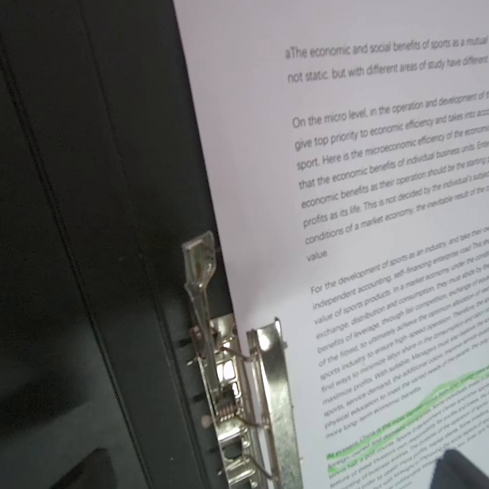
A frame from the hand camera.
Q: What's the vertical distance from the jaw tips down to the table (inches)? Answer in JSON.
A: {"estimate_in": 1.7}
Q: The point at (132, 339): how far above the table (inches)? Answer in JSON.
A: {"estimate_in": 0.0}
